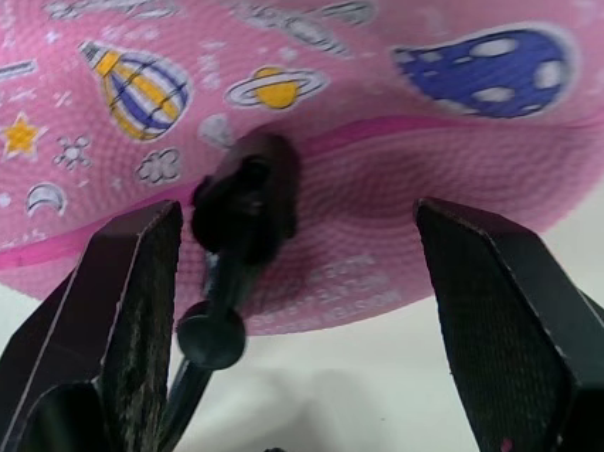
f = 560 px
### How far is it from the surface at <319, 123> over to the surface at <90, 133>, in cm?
5.0 cm

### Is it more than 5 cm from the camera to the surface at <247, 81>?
yes

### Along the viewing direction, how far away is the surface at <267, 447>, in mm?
193 mm

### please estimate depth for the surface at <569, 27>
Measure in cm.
7.6 cm

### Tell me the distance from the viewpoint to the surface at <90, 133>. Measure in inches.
4.5 in

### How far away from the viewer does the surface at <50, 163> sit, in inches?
4.6 in

